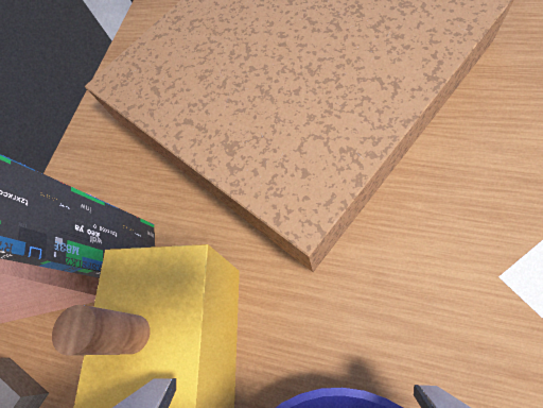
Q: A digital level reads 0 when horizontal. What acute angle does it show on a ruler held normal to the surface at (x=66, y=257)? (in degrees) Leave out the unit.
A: 11
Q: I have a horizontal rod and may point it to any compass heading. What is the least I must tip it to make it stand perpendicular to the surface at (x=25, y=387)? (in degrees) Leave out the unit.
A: 0
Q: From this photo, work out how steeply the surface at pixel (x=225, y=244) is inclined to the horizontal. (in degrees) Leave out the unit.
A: 0
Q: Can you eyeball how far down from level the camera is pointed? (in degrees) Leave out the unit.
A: 65
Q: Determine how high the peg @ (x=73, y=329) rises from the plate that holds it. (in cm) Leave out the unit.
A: 4
